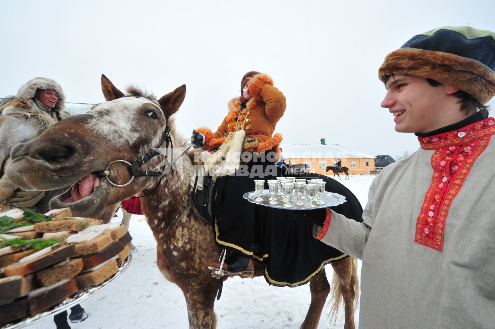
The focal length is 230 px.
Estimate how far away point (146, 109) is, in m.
1.105
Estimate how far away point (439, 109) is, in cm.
73.3
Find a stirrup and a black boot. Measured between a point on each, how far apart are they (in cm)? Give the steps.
Stirrup: pixel (221, 269), depth ~ 116.7 cm
Black boot: pixel (235, 266), depth ~ 122.5 cm
Difference across the image ~ 6.9 cm
Depth difference = 122.5 - 116.7 = 5.8 cm
Distance = sqrt(difference across the image**2 + depth difference**2) = sqrt(6.9**2 + 5.8**2) = 9.0 cm
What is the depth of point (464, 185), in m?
0.667
